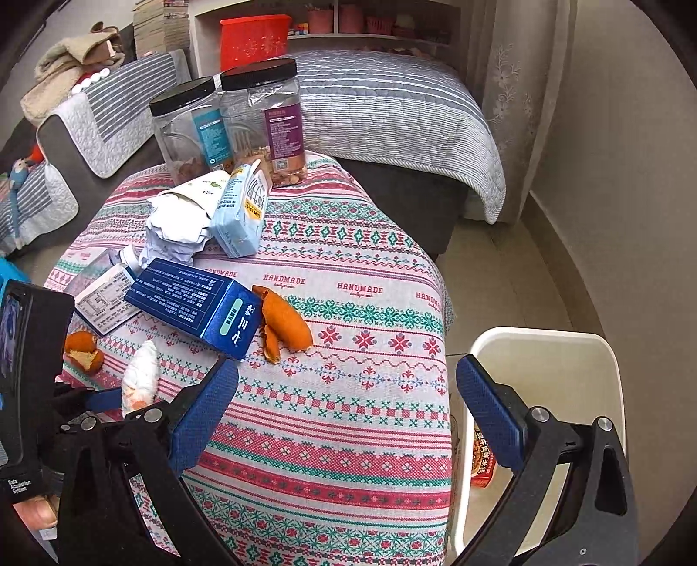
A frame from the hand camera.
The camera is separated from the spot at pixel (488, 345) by 0.218 meters.
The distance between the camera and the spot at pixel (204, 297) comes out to 0.188 meters.
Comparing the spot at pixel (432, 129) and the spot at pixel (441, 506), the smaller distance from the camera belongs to the spot at pixel (441, 506).
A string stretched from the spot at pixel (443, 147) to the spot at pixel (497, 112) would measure 0.243 meters.
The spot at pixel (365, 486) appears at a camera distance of 0.149 meters.
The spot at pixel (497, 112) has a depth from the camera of 0.405 meters.
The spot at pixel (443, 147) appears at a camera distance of 0.333 meters.
